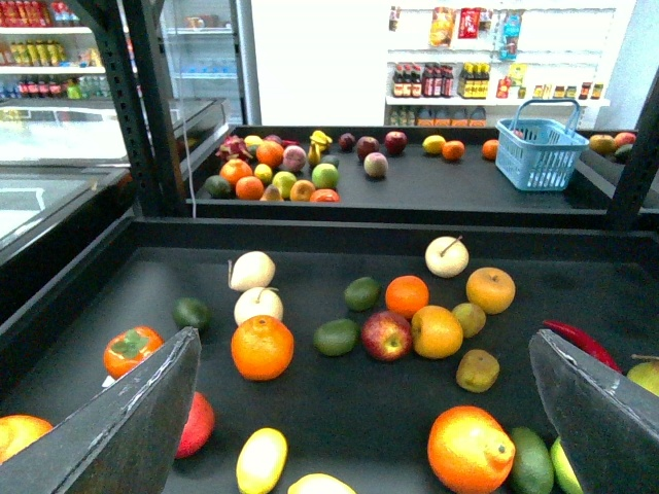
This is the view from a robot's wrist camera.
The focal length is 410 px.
1. Please report the distance between the lens and the spot at (x=302, y=371). Measure in millimetres.
669 mm
2. The lemon @ (x=262, y=460) closer than the spot at (x=347, y=138)?
Yep
3. Tell me how far it is between the black shelf @ (x=360, y=417) and the lemon @ (x=262, y=460). Measure in millimetres.
164 mm
